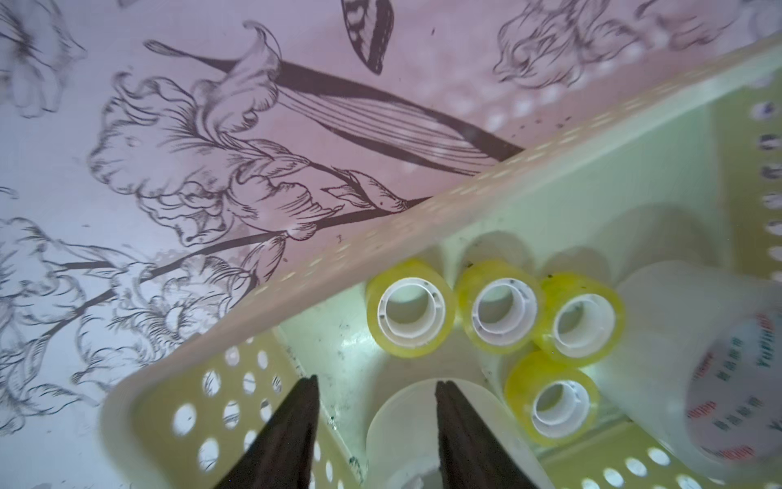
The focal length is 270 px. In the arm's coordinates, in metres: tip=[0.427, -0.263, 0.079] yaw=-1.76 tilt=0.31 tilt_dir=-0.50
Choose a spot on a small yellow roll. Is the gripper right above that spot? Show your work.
Small yellow roll: pixel (501, 337)
Where the gripper would land: (369, 326)
Error right in the image ≈ 0.074 m
Error up in the image ≈ -0.010 m
Image right, in the arm's axes = (cos(yaw), sin(yaw)) = (cos(-1.76), sin(-1.76)) = (-0.188, -0.982)
Image up, in the arm's axes = (-sin(yaw), cos(yaw)) = (0.982, -0.188)
Move = error right × image right + error up × image up = 0.074 × (-0.188, -0.982) + (-0.010) × (0.982, -0.188) = (-0.024, -0.071) m
Target = tip + move = (0.427, -0.263) + (-0.024, -0.071) = (0.403, -0.334) m
Length of the move = √((-0.024)² + (-0.071)²) = 0.075 m
Lined up (within 0.02 m)? 0.075 ≥ 0.02, so no
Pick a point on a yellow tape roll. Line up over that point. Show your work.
Yellow tape roll: pixel (411, 338)
Where the gripper would land: (369, 326)
Error right in the image ≈ 0.023 m
Error up in the image ≈ -0.009 m
Image right, in the arm's axes = (cos(yaw), sin(yaw)) = (cos(-1.76), sin(-1.76)) = (-0.188, -0.982)
Image up, in the arm's axes = (-sin(yaw), cos(yaw)) = (0.982, -0.188)
Move = error right × image right + error up × image up = 0.023 × (-0.188, -0.982) + (-0.009) × (0.982, -0.188) = (-0.013, -0.021) m
Target = tip + move = (0.427, -0.263) + (-0.013, -0.021) = (0.414, -0.284) m
Length of the move = √((-0.013)² + (-0.021)²) = 0.025 m
Lined up before the move (within 0.02 m)? 0.025 ≥ 0.02, so no
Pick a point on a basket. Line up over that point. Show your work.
Basket: pixel (658, 179)
Where the gripper would land: (369, 326)
Error right in the image ≈ 0.166 m
Error up in the image ≈ 0.071 m
Image right, in the arm's axes = (cos(yaw), sin(yaw)) = (cos(-1.76), sin(-1.76)) = (-0.188, -0.982)
Image up, in the arm's axes = (-sin(yaw), cos(yaw)) = (0.982, -0.188)
Move = error right × image right + error up × image up = 0.166 × (-0.188, -0.982) + 0.071 × (0.982, -0.188) = (0.039, -0.176) m
Target = tip + move = (0.427, -0.263) + (0.039, -0.176) = (0.466, -0.439) m
Length of the move = √(0.039² + (-0.176)²) = 0.180 m
Lined up before the move (within 0.02 m)? 0.180 ≥ 0.02, so no
